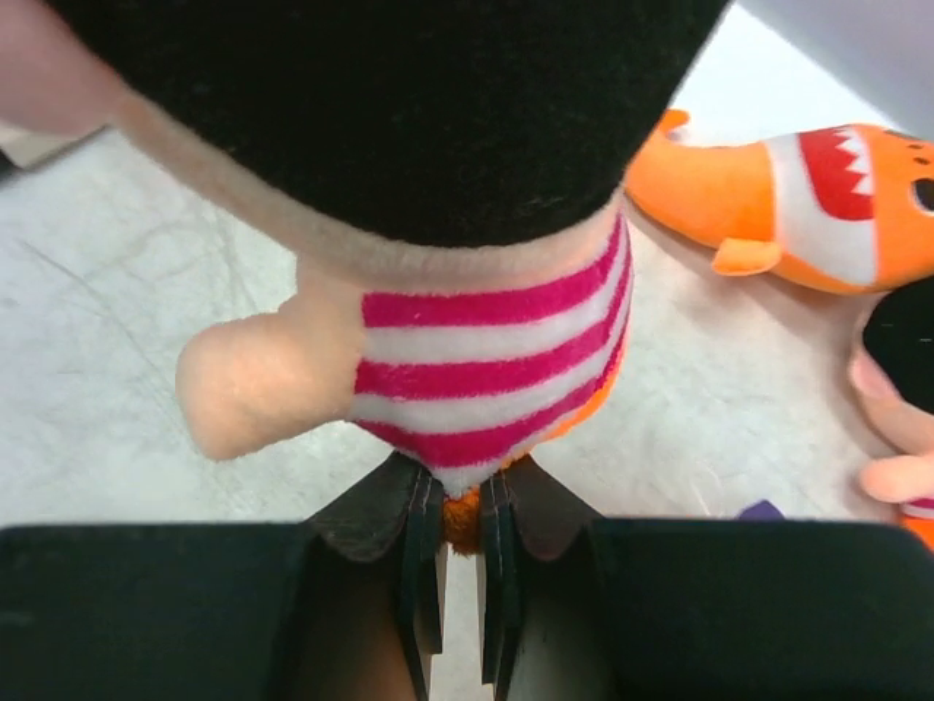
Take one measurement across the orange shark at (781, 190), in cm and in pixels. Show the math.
True size ≈ 8.2 cm
Opposite edges: (776, 273), (786, 134)
Apparent size = sqrt((786 - 776)^2 + (273 - 134)^2) = 139 px
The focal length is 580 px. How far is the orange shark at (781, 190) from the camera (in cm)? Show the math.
Distance from the camera = focal length * true size / apparent size = 580 * 8.2 / 139 = 34.2 cm
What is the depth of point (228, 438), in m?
0.099
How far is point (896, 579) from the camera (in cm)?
3.1
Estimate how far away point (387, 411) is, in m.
0.097
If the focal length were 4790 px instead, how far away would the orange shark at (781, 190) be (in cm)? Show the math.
Distance from the camera = focal length * true size / apparent size = 4790 * 8.2 / 139 = 282.6 cm
